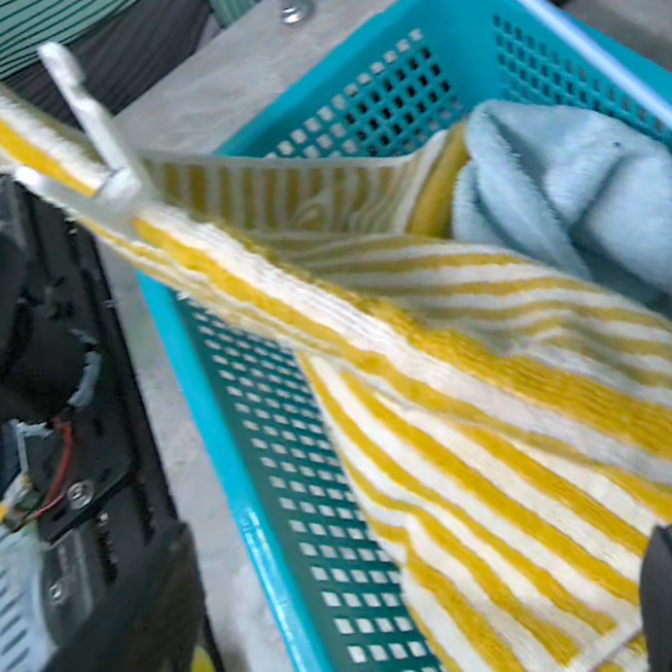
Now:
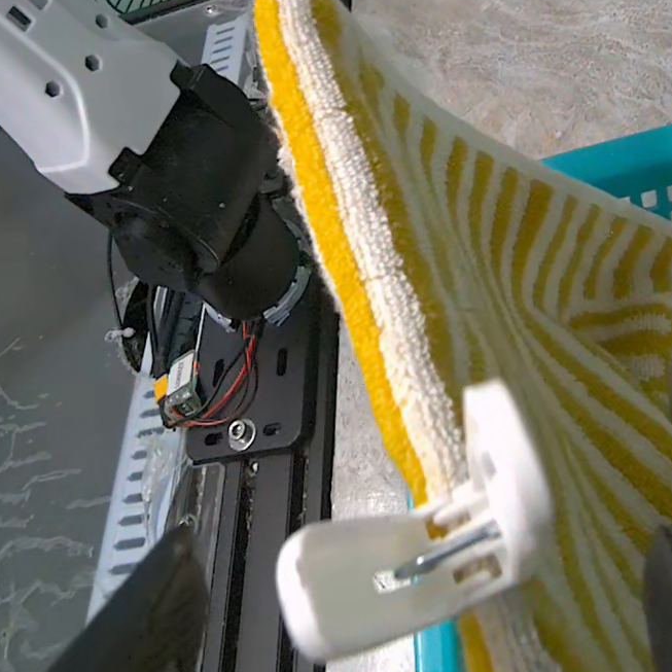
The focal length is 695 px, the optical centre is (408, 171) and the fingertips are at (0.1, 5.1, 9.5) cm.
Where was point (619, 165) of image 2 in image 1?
[253, 135]
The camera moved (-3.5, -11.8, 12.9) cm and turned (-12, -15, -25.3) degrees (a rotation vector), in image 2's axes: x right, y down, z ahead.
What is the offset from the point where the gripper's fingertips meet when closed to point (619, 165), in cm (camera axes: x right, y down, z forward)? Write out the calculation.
Match in image 1: (253, 135)
Lens distortion: small
Without the rotation = (253, 135) rotated by (12, 15, 25.3) degrees = (493, -34)
Shift in y = -34 - 165 = -199 px
Pixels from centre = -34 - 171 = -205 px
Depth = (focal length * move down - pixels from centre * move ahead) / shift = (695 * (-11.8) - (-205) * 12.9) / (-199) = (-8201 - (-2644.5)) / (-199) = -5556.5 / (-199) = 27.9 cm
Right of the camera = (x - centre x) * depth / focal length = (619 - 408) * 27.9 / 695 = 8.5 cm
Down from the camera = (y - centre y) * depth / focal length = (165 - 171) * 27.9 / 695 = -0.2 cm
From the fingertips = (right, down, depth) - fingertips = (8.5, -0.2, 27.9) - (0.1, 5.1, 9.5) = (8.4, -5.3, 18.4) cm
Between the fingers? no
